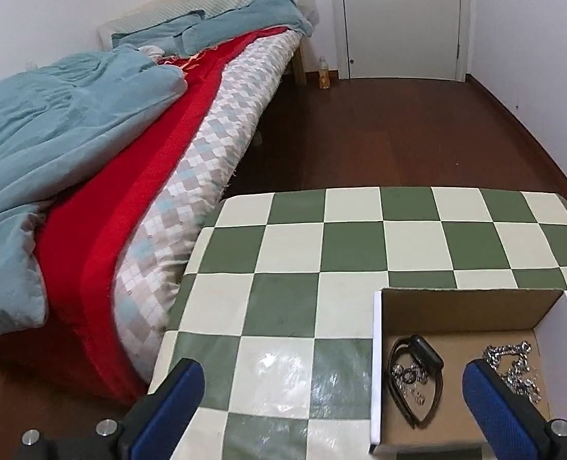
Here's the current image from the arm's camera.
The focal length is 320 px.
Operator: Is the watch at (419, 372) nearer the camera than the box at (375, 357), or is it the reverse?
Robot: The box.
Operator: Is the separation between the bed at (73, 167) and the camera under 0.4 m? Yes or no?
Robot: No.
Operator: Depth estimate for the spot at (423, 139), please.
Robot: 1.346 m.
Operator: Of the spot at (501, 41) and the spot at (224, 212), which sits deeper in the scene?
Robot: The spot at (501, 41).
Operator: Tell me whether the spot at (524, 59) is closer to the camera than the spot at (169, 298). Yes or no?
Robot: No.
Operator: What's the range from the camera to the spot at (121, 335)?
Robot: 0.360 m.
